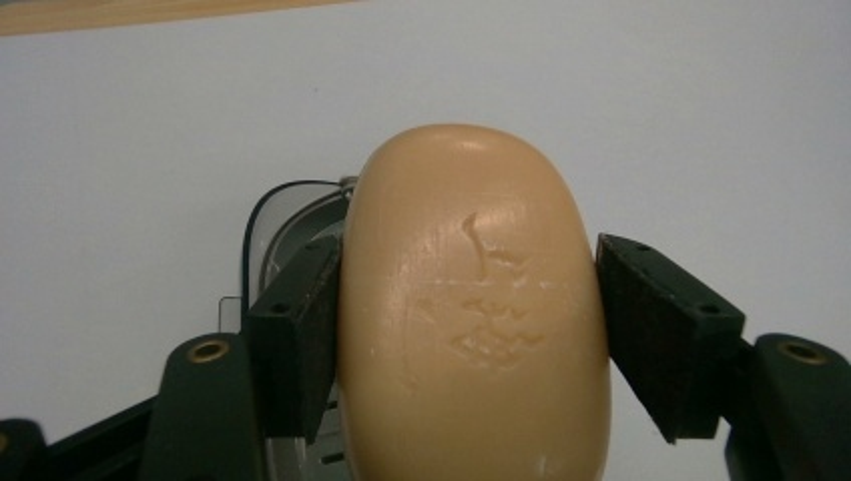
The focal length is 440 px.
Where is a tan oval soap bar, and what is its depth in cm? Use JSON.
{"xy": [474, 355], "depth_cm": 7.7}
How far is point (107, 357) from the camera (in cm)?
17.3
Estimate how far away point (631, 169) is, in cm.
25.9
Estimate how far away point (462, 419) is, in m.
0.07
